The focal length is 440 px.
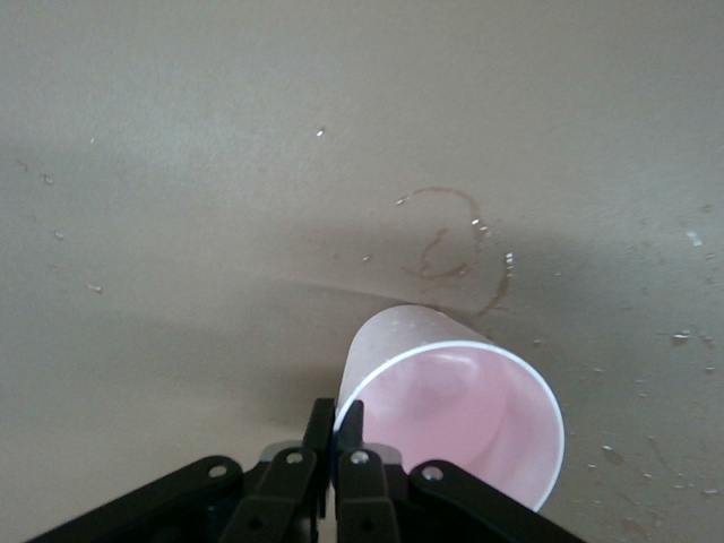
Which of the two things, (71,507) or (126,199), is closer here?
(126,199)

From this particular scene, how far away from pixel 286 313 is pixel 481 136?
0.13 meters

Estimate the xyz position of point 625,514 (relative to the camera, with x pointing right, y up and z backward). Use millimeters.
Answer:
(143, -132, -240)

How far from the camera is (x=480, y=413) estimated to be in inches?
7.33

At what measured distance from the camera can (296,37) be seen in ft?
0.66

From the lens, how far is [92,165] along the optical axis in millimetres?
209

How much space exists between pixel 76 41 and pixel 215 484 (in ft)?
0.68

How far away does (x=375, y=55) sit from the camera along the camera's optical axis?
0.660 feet

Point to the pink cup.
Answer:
(475, 413)

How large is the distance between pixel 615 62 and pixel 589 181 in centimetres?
5.5

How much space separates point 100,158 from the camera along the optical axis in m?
0.21

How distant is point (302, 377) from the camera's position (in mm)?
227

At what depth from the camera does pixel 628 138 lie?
20.8 centimetres

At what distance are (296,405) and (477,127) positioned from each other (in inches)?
6.53

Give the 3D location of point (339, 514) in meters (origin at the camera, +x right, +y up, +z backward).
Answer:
(-0.005, -0.049, -0.089)

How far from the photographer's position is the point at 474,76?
0.665 feet

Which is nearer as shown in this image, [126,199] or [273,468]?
[273,468]
